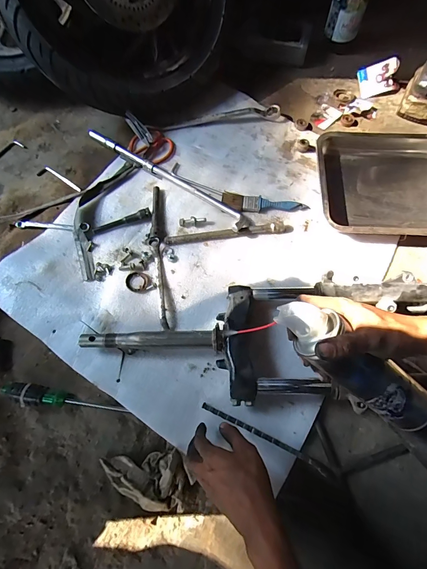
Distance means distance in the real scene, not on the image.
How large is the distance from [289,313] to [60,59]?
26.67 inches

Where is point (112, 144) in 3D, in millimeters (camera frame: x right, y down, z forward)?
(-235, -326, 725)

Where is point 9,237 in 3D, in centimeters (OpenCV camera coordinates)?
(-44.2, -10.3, 67.6)

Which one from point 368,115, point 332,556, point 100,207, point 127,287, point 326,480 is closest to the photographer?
point 332,556

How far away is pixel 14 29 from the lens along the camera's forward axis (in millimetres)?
599

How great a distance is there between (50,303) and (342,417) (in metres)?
0.57

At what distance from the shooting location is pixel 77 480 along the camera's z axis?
50.3 centimetres

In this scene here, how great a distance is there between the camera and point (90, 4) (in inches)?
23.97

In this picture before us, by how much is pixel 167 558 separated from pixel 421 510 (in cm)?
38.3

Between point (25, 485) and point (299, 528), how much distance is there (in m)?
0.42

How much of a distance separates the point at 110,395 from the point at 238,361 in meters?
0.24

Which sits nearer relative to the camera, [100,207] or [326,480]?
[326,480]

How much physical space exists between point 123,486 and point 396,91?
105.1cm

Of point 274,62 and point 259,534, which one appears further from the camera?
point 274,62

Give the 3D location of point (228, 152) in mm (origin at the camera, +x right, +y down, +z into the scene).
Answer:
(34, -310, 734)

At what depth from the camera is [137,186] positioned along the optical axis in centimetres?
70.7

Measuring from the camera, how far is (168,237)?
65.0 cm

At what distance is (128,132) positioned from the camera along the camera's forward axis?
0.76m

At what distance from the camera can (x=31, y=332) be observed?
23.06 inches

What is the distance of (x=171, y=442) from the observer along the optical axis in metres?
0.52

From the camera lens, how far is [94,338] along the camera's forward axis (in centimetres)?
55.0

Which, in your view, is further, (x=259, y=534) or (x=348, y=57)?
(x=348, y=57)

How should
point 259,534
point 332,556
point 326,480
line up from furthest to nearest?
point 326,480, point 332,556, point 259,534
